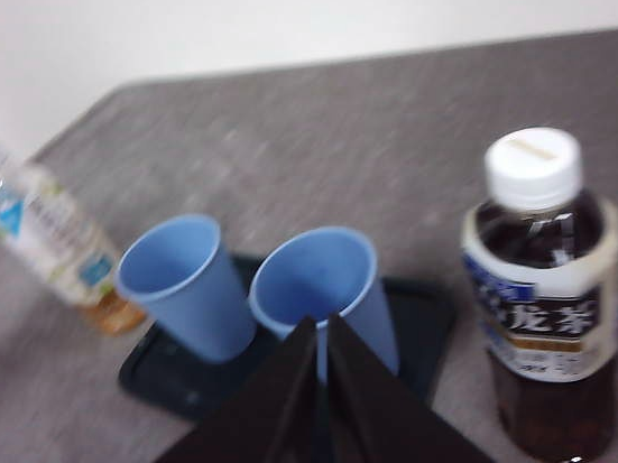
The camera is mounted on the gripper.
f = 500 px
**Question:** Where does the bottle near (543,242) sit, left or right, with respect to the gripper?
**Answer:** right

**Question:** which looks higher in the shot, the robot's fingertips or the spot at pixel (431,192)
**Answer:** the spot at pixel (431,192)

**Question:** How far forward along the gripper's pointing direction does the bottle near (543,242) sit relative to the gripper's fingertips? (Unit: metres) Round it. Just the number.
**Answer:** 0.07

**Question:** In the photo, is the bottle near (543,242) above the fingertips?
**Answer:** yes

